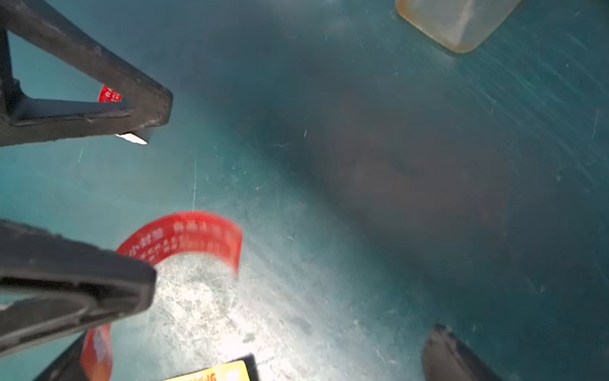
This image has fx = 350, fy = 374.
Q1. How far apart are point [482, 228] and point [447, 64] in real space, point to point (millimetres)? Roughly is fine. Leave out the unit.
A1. 86

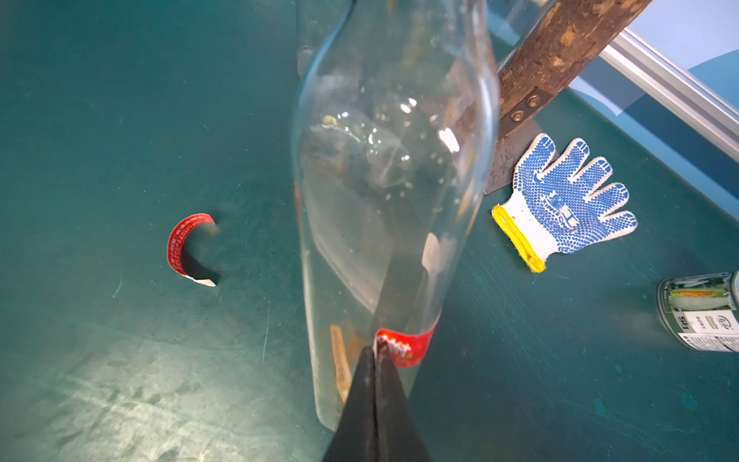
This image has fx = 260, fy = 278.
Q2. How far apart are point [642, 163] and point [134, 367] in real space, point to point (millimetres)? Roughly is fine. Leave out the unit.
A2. 655

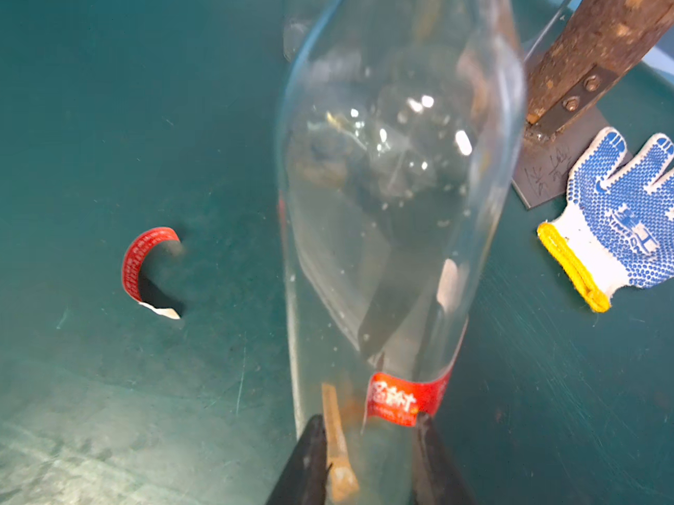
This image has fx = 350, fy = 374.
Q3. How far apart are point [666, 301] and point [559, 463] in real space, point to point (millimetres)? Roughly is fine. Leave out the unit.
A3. 174

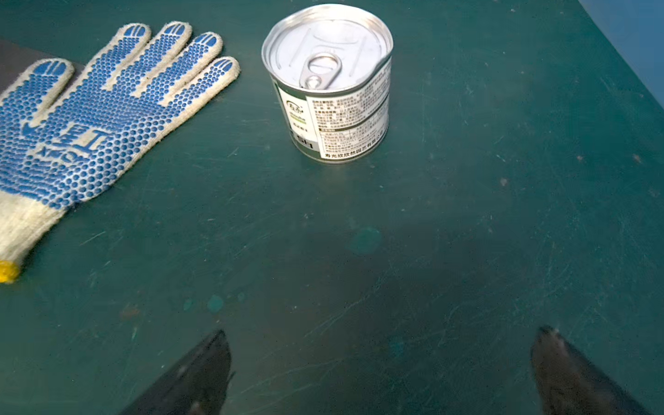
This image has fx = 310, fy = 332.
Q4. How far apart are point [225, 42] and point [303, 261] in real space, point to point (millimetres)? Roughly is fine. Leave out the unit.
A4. 214

